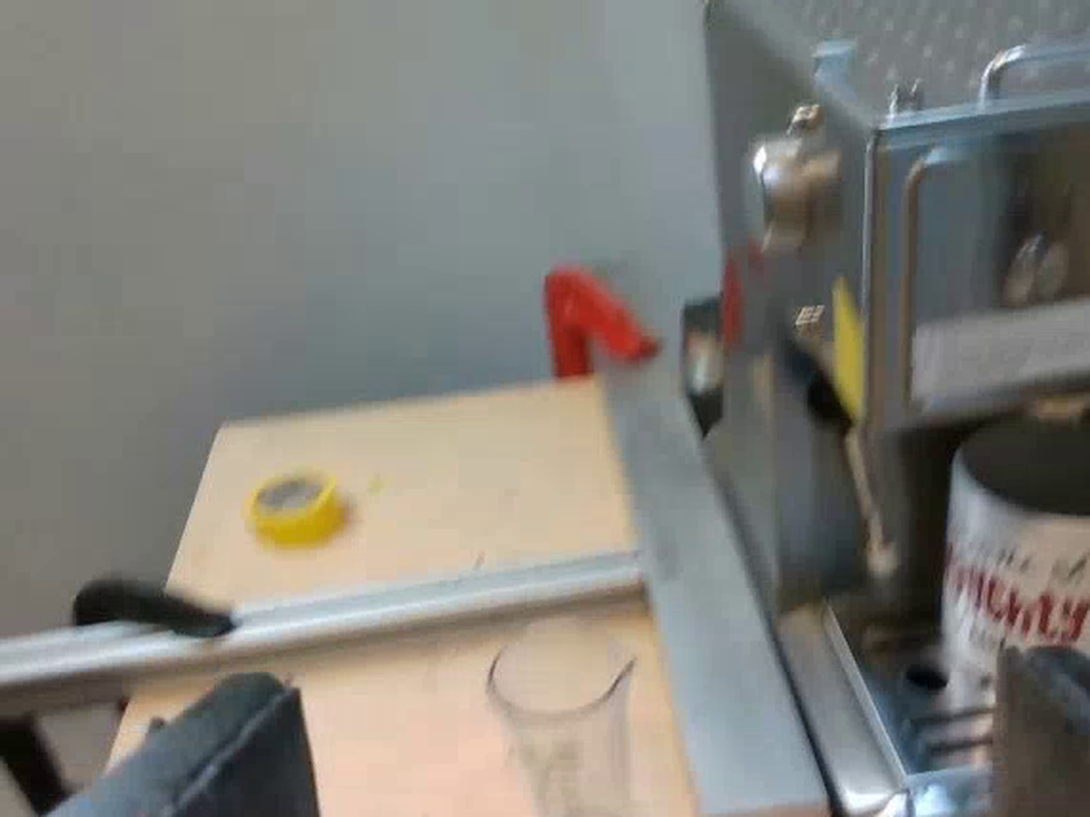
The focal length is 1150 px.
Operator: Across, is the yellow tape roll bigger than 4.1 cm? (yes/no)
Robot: yes
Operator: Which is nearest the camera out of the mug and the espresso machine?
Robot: the espresso machine
